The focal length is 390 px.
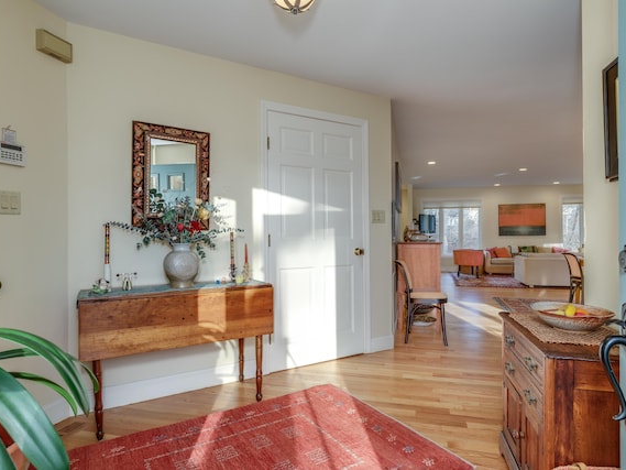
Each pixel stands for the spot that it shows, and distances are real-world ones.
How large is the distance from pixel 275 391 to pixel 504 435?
1.47m

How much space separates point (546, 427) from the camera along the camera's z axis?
1.19 metres

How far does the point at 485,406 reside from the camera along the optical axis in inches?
93.5

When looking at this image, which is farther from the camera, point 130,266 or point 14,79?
point 130,266

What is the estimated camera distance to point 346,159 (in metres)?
3.46

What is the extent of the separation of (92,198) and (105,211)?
4.1 inches

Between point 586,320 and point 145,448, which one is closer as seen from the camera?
point 586,320

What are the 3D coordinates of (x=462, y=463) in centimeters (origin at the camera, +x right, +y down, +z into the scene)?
(69, 105, 175)

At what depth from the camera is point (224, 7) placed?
221cm

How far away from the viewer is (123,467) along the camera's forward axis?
1.81m

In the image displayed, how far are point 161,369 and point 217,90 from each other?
79.0 inches

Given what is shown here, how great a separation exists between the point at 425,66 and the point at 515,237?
30.8 ft

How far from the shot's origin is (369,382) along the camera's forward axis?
2827mm

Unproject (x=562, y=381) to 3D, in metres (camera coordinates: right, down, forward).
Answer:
(0.77, 0.45, 1.16)

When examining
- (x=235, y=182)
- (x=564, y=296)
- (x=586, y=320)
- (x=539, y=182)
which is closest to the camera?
(x=586, y=320)

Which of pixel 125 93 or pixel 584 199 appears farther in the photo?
pixel 125 93

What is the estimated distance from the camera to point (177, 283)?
2.49 metres

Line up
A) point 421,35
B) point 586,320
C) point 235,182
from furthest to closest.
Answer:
point 235,182 > point 421,35 > point 586,320

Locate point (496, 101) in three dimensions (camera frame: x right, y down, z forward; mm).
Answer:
(1786, -1293, 3709)

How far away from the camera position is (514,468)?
5.19 ft

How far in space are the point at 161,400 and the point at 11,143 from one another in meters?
1.73

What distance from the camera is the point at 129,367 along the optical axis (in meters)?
2.55

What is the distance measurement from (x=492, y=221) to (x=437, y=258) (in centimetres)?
711
